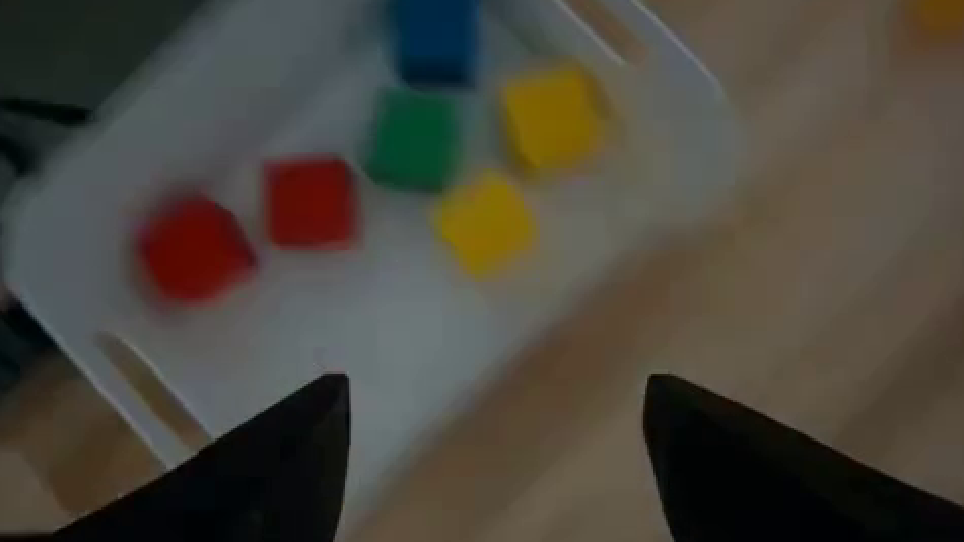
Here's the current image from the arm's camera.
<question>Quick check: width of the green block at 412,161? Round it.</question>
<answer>Roughly 1 inch.</answer>
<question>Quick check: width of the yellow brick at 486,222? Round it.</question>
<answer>Roughly 1 inch.</answer>
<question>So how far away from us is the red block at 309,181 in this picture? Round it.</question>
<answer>Roughly 9 inches.</answer>
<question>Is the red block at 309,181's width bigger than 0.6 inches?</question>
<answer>Yep.</answer>
